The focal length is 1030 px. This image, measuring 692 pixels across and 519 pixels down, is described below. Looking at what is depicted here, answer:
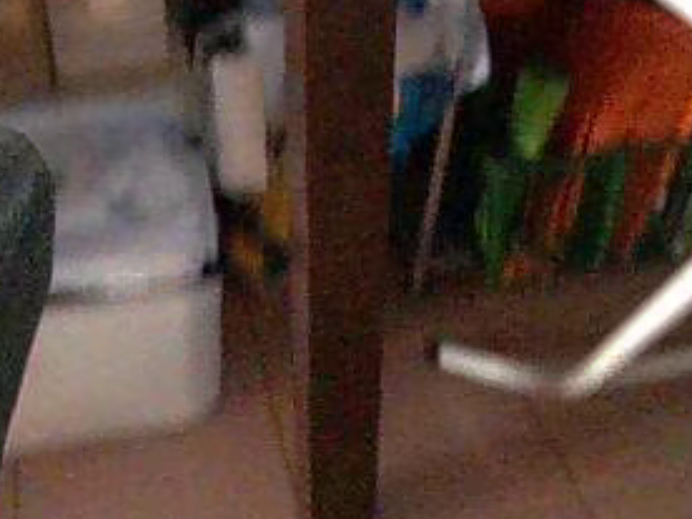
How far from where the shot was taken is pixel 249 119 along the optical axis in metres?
1.077

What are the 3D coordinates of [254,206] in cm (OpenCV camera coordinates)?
(-10.7, -6.2, 117.8)

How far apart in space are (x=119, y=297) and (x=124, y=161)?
14.5cm

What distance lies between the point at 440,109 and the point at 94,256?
14.16 inches

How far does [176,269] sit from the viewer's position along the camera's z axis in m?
0.984

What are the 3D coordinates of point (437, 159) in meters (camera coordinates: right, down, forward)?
(0.098, -0.110, 1.099)

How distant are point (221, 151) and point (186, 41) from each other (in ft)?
0.496

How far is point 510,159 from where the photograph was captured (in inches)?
44.82

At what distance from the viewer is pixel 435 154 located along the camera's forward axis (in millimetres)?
1130

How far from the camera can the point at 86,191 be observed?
3.321ft

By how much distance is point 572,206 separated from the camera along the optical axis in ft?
3.989

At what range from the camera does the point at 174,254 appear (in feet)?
3.213

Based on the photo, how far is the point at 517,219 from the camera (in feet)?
3.979

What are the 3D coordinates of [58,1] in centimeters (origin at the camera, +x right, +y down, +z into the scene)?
(-31.4, -28.1, 107.3)

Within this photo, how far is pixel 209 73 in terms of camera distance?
1.067 metres
